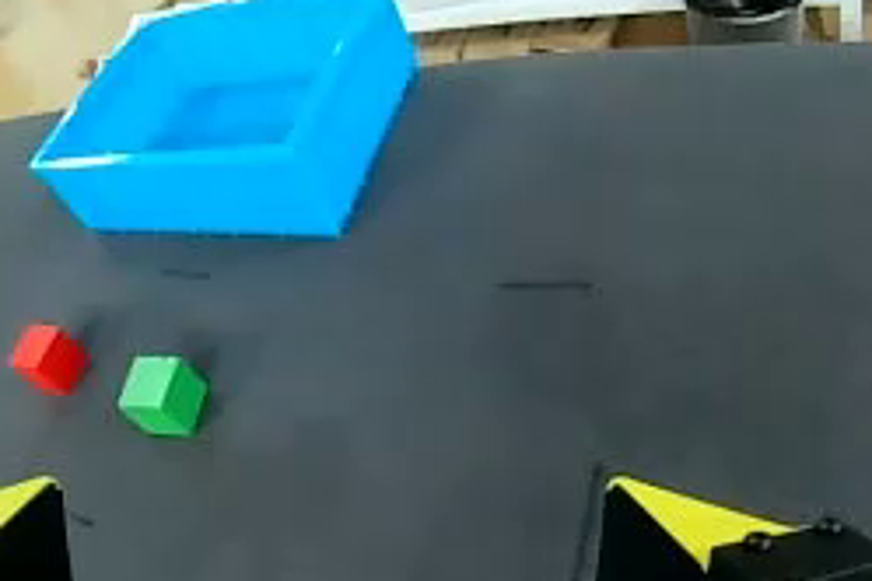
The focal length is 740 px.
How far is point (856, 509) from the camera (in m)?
0.213
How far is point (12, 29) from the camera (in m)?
3.291
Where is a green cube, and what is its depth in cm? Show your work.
Location: (166, 393)
Edge pixels: (120, 395), (208, 395)
Span in pixels = 208 - 120 = 88 px
Physical span ≈ 4.5 cm
Depth = focal length * physical span / span in pixels = 740 * 4.5 / 88 = 37.8 cm
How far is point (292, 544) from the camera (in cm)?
29.7
